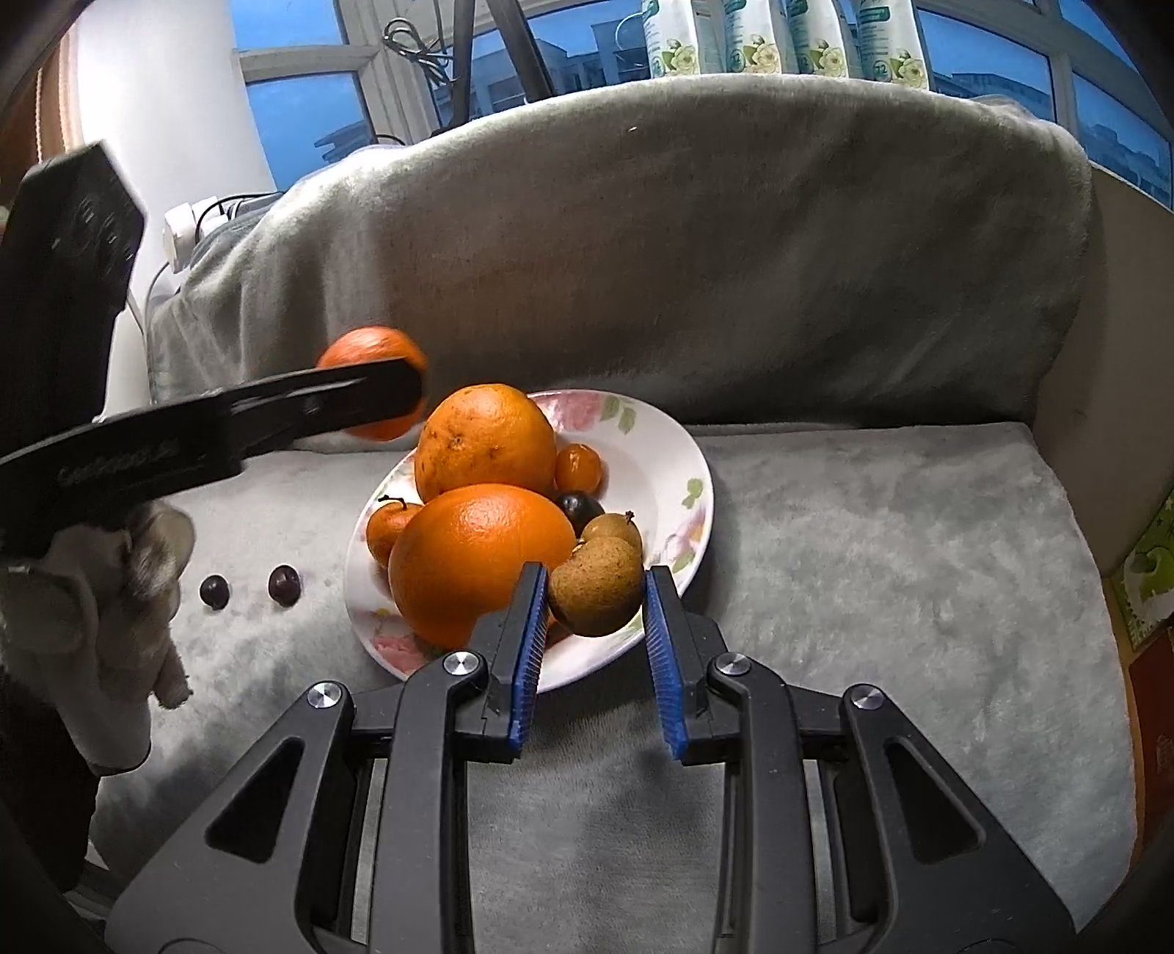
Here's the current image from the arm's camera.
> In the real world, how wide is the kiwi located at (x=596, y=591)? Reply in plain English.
The width across the kiwi located at (x=596, y=591) works out to 27 millimetres.
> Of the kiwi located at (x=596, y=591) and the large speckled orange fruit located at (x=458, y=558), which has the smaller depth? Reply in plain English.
Comparing how far the kiwi located at (x=596, y=591) and the large speckled orange fruit located at (x=458, y=558) are from the camera, the nearer is the kiwi.
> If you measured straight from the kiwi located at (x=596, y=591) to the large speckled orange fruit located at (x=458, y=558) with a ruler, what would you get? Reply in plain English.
distance from the kiwi located at (x=596, y=591) to the large speckled orange fruit located at (x=458, y=558) is roughly 57 millimetres
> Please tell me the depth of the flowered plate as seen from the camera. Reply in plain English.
Relative to the camera, the flowered plate sits at a depth of 211 millimetres.
